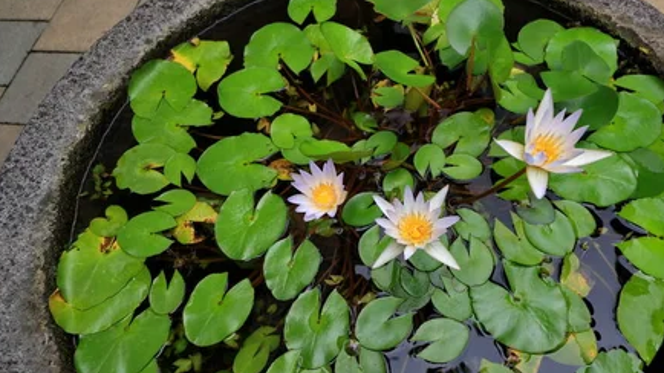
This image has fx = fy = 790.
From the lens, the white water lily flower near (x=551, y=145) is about 0.775 metres away.
